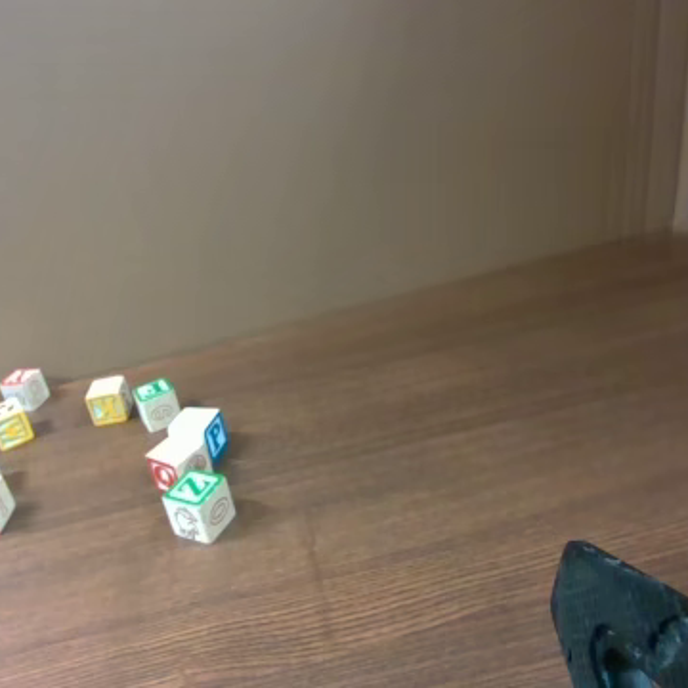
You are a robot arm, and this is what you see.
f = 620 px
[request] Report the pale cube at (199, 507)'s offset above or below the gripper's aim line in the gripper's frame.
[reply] 17.2 centimetres down.
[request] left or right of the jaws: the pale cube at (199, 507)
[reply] Left.
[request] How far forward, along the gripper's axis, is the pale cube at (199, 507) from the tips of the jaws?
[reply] 22.4 centimetres.
